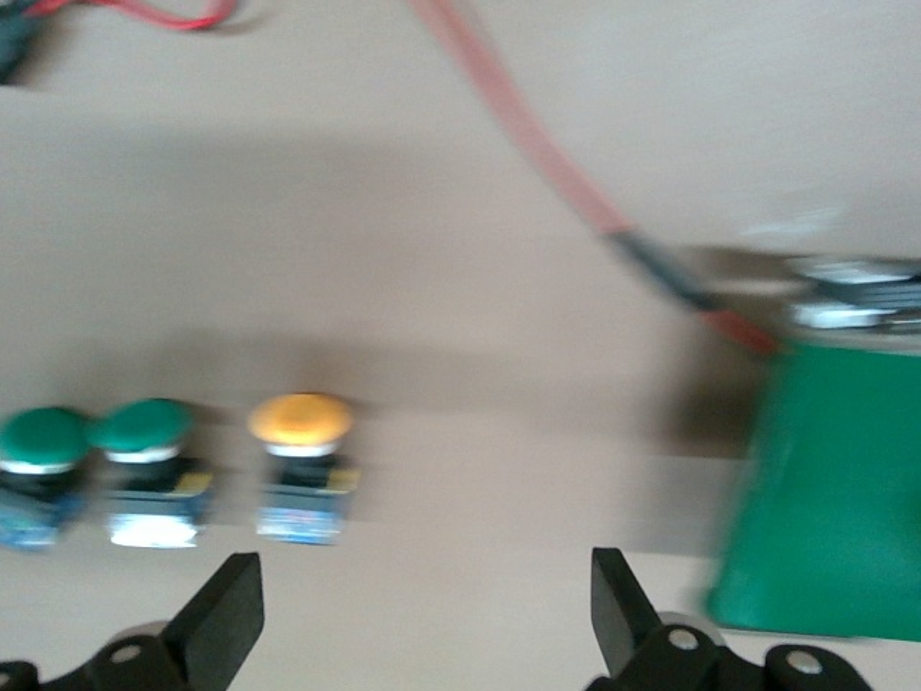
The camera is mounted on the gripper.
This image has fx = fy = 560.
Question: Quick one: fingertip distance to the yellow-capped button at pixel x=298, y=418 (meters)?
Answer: 0.135 meters

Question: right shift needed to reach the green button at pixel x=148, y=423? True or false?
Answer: false

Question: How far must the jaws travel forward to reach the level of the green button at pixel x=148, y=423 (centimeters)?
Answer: 11.6 centimeters

